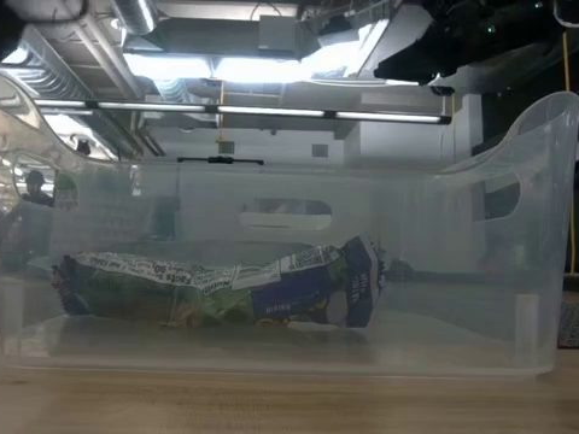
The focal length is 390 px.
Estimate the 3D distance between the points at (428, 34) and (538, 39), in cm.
14.4
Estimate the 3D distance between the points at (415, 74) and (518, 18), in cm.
12.6
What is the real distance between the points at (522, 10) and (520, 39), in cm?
3.2
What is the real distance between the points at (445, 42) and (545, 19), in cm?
12.9
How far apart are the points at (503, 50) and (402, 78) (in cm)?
12.2
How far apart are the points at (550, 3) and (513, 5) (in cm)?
7.5
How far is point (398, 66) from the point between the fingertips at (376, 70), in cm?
3.5
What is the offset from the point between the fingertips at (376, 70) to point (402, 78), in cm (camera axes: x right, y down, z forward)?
4.0, 0.6, 1.7
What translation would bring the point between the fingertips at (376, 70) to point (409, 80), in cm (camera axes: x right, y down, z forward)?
5.3, 0.5, 2.2
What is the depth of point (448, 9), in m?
0.440
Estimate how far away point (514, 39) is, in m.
0.487
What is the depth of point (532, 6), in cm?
47.6
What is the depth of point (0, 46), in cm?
30.0
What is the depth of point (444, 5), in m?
0.495
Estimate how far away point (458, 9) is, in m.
0.426
